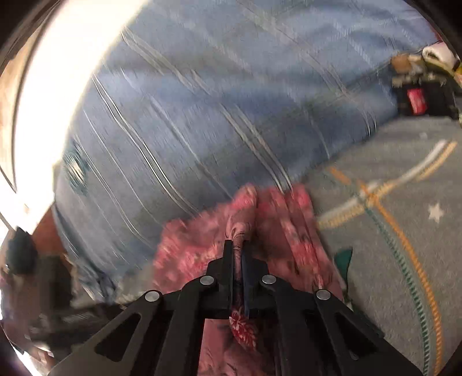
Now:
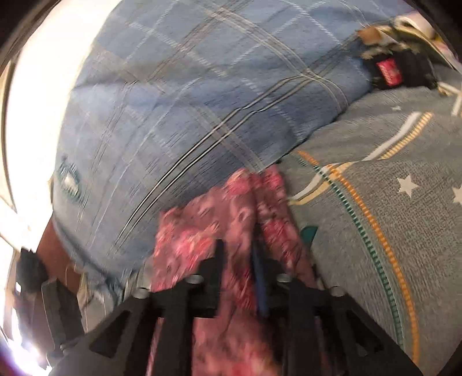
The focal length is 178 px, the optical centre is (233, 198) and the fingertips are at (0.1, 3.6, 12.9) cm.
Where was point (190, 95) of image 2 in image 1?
[223, 95]
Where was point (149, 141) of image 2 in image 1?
[172, 138]
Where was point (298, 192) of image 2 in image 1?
[330, 211]
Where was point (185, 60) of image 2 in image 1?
[222, 59]
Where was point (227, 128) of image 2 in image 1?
[258, 135]
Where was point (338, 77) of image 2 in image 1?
[370, 100]
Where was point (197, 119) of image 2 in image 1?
[227, 121]
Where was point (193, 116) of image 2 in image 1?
[223, 117]
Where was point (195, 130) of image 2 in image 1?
[224, 132]
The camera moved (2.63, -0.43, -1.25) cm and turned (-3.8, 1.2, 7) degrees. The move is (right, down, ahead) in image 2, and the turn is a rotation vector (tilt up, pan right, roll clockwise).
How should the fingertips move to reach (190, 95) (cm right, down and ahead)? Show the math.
Match in image 1: (223, 95)
Lens distortion: too large to triangulate
Estimated depth ~ 21.9 cm
Right of the camera ~ -6.3 cm
Down from the camera ~ -14.7 cm
Offset = (right, down, depth) - fingertips = (-6.3, -14.7, 21.9) - (0.1, 3.6, 12.9) = (-6.4, -18.3, 9.0) cm
Is that point where the fingertips would close? no
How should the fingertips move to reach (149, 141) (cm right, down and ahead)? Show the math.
Match in image 1: (172, 138)
Lens distortion: too large to triangulate
Estimated depth ~ 26.8 cm
Right of the camera ~ -14.5 cm
Down from the camera ~ -9.6 cm
Offset = (right, down, depth) - fingertips = (-14.5, -9.6, 26.8) - (0.1, 3.6, 12.9) = (-14.6, -13.2, 13.9) cm
Is that point where the fingertips would close? no
